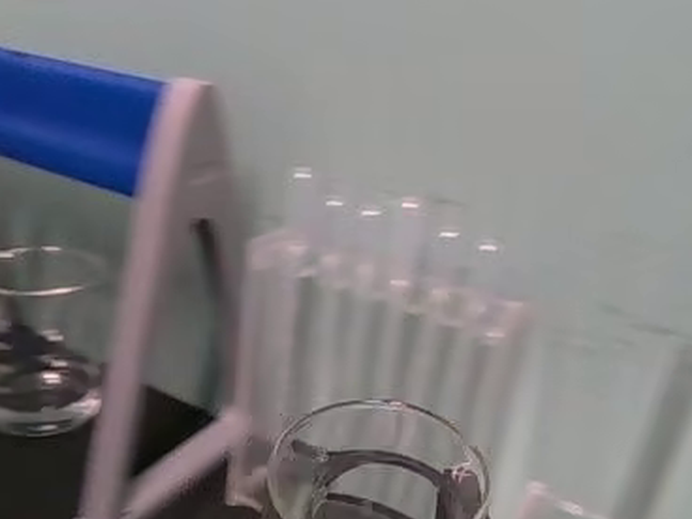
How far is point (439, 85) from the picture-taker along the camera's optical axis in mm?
427

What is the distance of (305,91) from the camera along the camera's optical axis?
1.553ft

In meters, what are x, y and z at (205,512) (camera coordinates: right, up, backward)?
(-0.092, -0.166, -0.481)

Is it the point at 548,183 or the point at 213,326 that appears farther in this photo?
the point at 213,326

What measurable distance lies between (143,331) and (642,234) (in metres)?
0.28

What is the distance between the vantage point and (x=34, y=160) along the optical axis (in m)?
0.47

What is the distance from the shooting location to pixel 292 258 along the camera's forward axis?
43.8 cm

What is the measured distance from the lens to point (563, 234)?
412 millimetres

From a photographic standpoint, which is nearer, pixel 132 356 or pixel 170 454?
pixel 132 356

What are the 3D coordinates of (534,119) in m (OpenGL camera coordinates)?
(0.102, 0.076, -0.403)

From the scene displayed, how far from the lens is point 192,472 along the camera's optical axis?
0.50 metres

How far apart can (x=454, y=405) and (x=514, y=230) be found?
0.12m

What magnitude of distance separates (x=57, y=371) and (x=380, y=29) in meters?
0.33

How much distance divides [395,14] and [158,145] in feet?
0.51

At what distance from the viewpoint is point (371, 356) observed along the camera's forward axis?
484 mm

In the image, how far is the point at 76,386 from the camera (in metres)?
0.55

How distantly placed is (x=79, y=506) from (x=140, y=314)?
0.15 m

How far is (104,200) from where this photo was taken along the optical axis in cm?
60.2

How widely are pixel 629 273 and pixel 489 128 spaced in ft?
0.36

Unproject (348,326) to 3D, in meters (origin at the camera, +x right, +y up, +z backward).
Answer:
(0.002, -0.044, -0.485)

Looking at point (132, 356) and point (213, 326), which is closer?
point (132, 356)
